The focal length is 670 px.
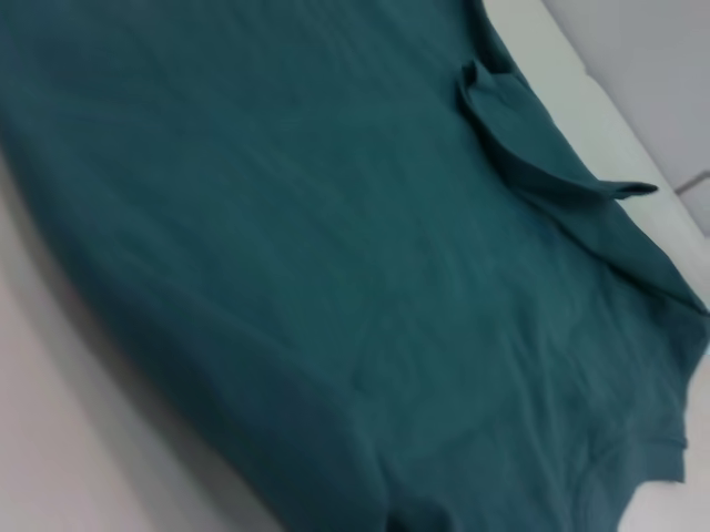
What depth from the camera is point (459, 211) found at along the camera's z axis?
1.270 ft

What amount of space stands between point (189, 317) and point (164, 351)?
16mm

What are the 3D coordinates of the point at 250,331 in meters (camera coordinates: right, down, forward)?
(-0.033, 0.021, 0.231)

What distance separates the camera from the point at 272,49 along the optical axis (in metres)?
0.345

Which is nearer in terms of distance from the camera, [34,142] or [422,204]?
[34,142]

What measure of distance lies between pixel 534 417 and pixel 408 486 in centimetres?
10.4

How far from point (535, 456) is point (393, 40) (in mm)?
282

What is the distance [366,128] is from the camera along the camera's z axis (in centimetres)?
36.6

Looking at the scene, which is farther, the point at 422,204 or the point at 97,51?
the point at 422,204

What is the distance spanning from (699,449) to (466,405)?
242mm

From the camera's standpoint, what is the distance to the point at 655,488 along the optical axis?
0.383 meters

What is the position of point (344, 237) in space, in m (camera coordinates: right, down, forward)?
(-0.001, -0.015, 0.300)

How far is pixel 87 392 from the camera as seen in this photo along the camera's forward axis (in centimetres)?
19.0

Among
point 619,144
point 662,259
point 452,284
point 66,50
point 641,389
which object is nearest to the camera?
point 66,50

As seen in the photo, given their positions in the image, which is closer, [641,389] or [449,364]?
[449,364]

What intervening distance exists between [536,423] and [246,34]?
0.774 ft

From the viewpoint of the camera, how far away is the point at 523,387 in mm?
332

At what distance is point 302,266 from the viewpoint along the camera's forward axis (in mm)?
270

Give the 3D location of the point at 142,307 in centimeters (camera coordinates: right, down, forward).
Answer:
(-6.2, 1.1, 20.7)

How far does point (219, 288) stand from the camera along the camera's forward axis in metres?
0.233

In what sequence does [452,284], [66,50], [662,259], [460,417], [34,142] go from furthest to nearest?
1. [662,259]
2. [452,284]
3. [460,417]
4. [66,50]
5. [34,142]

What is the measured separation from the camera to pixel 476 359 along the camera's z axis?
31.8 cm

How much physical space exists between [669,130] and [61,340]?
797 millimetres
